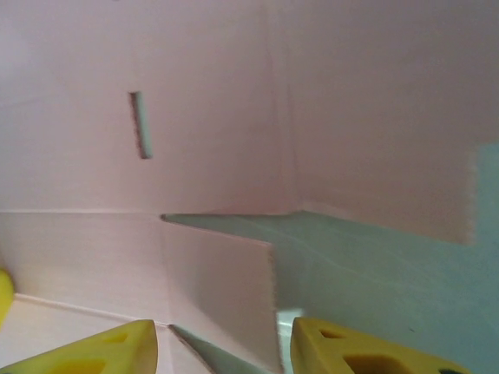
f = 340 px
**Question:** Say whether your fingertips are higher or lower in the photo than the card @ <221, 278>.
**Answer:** lower

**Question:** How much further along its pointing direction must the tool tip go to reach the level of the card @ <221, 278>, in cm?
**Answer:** 1.8 cm

